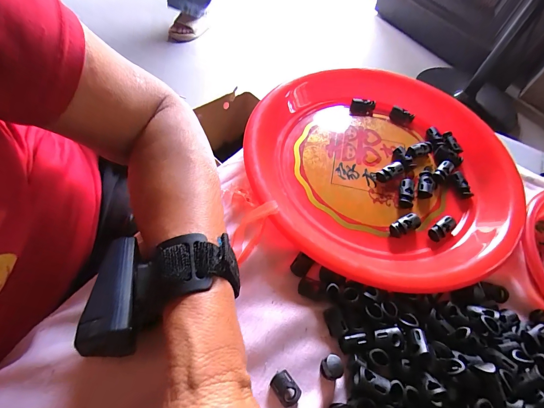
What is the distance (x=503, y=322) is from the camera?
0.23 m

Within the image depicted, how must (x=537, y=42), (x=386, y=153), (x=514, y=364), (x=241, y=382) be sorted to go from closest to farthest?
(x=241, y=382) < (x=514, y=364) < (x=386, y=153) < (x=537, y=42)

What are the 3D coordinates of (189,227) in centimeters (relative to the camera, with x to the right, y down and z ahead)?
(-5.3, 1.5, 18.8)

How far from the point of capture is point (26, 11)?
0.15 m

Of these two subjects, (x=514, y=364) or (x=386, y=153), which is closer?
(x=514, y=364)

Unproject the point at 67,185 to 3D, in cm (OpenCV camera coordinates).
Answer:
(-18.2, -1.7, 26.1)

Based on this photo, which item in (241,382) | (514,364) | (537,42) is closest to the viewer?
(241,382)

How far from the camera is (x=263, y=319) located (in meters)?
0.21

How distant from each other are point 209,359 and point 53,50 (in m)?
0.19

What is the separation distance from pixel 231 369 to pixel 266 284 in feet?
0.29

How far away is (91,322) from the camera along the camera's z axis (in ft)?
0.55

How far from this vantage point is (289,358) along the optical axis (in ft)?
0.68

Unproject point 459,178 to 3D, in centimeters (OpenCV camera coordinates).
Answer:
(18.6, -2.6, 29.2)

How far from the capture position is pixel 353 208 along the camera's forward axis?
273mm

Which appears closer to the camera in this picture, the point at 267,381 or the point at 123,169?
the point at 267,381

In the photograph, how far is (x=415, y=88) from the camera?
0.33 meters

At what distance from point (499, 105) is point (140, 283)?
1508mm

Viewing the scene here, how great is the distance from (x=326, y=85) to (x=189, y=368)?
314 millimetres

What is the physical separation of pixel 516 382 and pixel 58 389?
0.29 meters

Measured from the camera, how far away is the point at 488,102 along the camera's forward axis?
1145 mm

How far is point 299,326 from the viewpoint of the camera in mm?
215

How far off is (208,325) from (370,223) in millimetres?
175

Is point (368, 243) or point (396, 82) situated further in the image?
point (396, 82)
